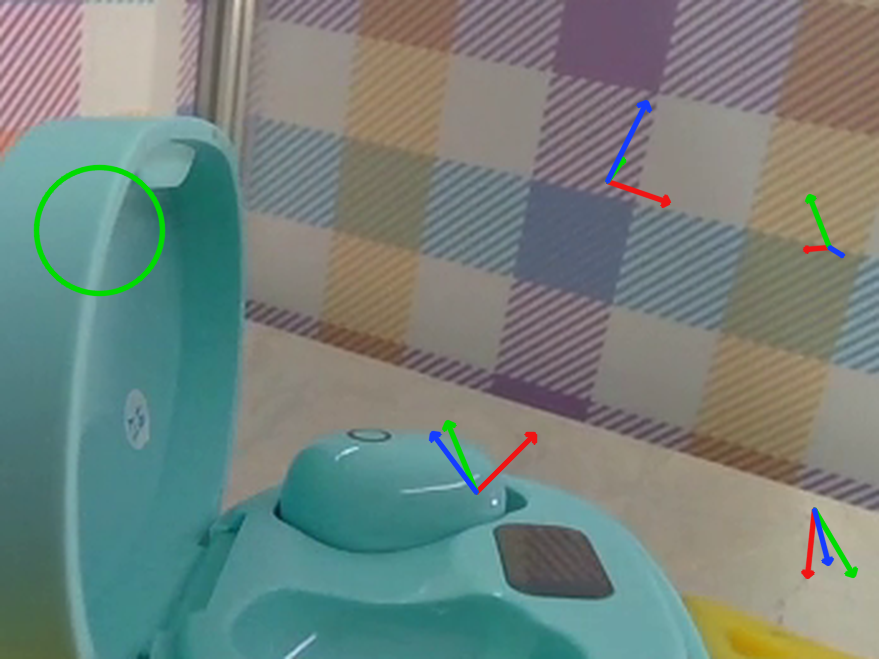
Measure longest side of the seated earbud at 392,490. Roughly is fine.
20 millimeters
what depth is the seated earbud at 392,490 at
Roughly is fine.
86 millimeters
